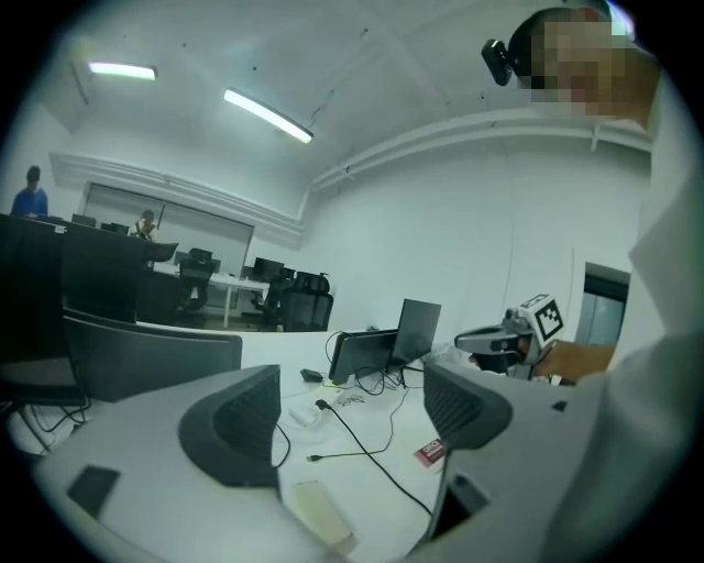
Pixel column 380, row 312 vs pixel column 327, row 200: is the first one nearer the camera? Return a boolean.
true

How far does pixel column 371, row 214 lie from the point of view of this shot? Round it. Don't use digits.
two hundred twenty-four centimetres

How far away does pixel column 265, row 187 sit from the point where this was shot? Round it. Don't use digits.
two hundred seventy-nine centimetres

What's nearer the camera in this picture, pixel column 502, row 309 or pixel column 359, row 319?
pixel column 502, row 309

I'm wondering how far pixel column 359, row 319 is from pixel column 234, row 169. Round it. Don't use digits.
three hundred forty-three centimetres

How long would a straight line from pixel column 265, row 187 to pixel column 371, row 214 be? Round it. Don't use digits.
two hundred twenty-eight centimetres

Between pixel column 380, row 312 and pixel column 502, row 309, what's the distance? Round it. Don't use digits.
one hundred twenty-one centimetres

